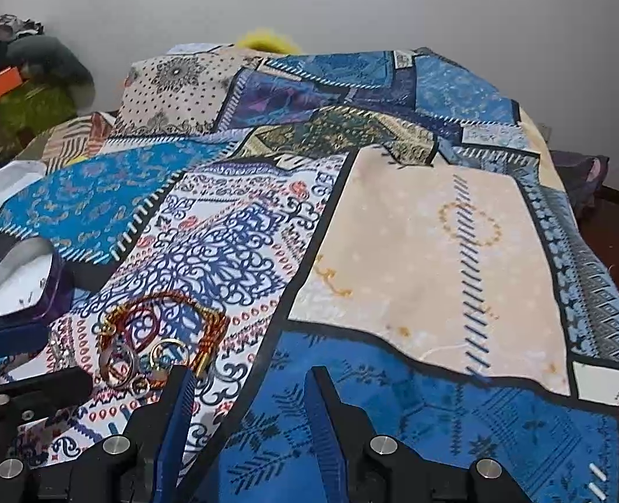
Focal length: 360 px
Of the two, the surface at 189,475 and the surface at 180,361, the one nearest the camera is the surface at 189,475.
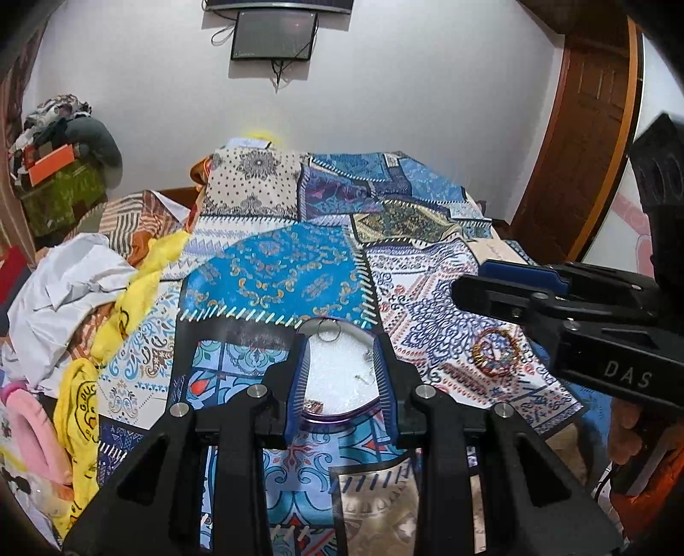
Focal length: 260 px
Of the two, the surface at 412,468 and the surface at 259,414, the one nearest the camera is the surface at 259,414.
